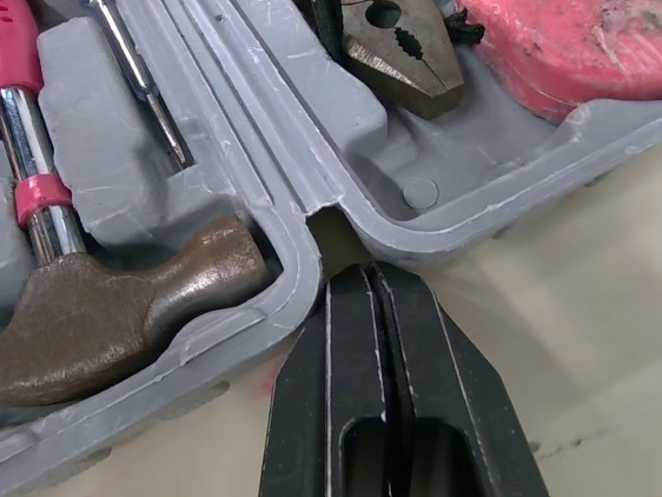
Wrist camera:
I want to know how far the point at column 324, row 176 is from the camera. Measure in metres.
About 0.091 m.
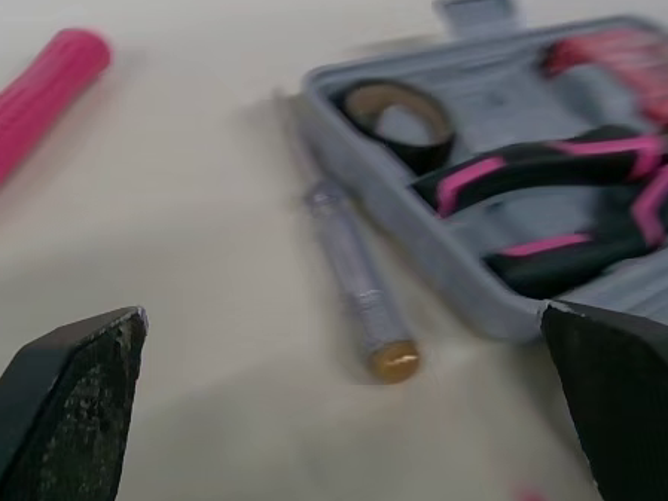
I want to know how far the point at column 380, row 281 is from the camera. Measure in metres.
About 0.162 m.
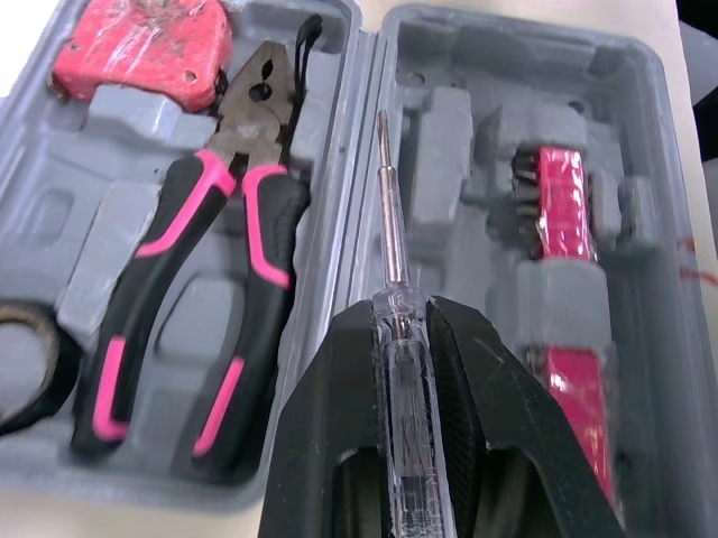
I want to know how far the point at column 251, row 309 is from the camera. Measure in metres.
About 0.132 m.
